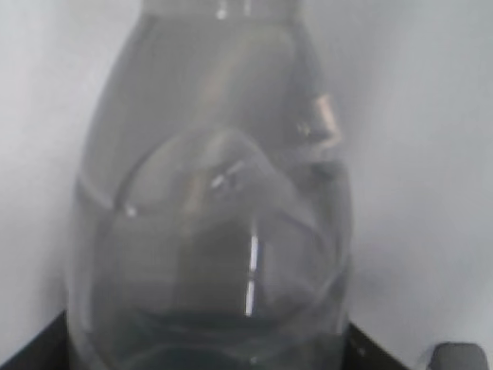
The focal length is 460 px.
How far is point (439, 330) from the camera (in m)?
0.143
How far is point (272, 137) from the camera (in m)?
0.120
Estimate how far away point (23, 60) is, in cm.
10.9
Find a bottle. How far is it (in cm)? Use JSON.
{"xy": [209, 237], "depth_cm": 12.9}
